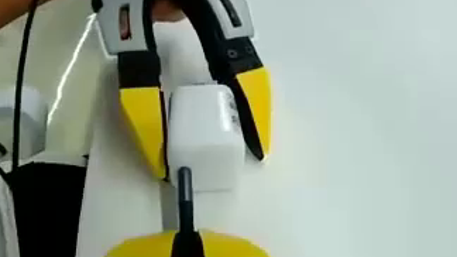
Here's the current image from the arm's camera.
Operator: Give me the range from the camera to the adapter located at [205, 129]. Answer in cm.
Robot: 13.6 cm
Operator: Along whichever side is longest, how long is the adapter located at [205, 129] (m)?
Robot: 0.054 m
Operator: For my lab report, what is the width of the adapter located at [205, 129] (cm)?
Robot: 3.3 cm
